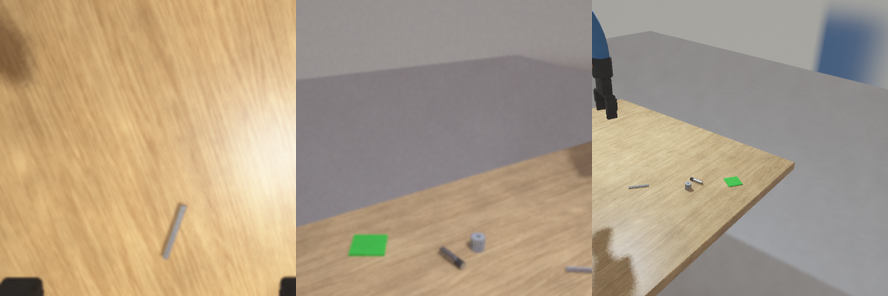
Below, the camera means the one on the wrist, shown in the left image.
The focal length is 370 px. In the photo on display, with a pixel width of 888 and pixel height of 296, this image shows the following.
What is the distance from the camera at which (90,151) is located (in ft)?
1.153

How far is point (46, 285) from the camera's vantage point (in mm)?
379

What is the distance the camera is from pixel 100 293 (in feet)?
1.235

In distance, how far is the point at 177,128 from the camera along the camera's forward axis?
0.342 meters

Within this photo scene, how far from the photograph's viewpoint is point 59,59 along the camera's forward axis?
1.114 ft

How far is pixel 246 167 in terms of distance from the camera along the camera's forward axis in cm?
34.4

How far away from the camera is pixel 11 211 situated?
36.7 cm
